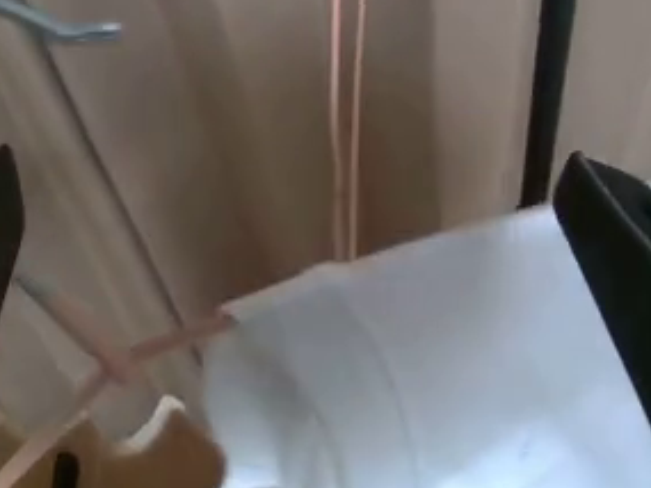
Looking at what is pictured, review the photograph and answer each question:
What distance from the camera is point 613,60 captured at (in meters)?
0.852

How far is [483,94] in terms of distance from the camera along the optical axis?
882mm

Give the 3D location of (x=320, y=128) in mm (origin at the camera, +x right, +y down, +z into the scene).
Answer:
(-9, -142, 904)

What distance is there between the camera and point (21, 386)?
4.118 feet

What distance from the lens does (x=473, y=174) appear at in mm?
993

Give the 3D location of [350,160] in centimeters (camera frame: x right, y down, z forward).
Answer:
(2.7, -10.7, 94.7)

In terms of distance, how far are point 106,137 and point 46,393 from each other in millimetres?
629

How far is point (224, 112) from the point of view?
0.868 m

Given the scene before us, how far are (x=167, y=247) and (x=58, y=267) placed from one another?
0.564ft

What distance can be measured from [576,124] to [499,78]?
0.129 meters

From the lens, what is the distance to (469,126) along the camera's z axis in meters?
0.923

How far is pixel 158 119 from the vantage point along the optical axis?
860 mm

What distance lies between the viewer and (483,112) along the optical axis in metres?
0.907

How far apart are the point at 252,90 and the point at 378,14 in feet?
0.544

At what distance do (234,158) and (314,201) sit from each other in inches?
5.35

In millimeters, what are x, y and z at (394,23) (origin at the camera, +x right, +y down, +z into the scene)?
(70, -236, 792)

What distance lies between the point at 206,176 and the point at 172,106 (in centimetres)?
12.9

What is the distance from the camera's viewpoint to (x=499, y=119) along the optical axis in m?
0.915
